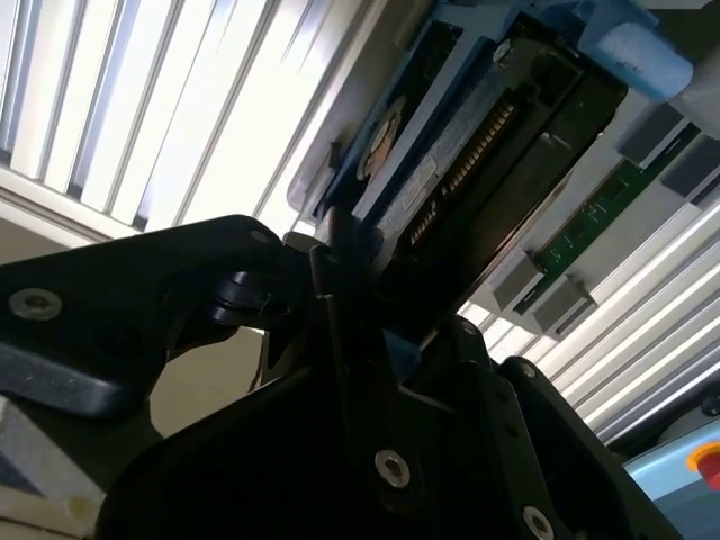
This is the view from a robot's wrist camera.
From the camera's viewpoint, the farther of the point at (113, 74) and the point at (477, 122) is the point at (113, 74).
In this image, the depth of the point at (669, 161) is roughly 22.7 centimeters.
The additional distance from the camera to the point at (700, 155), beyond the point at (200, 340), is 14.1 centimeters.
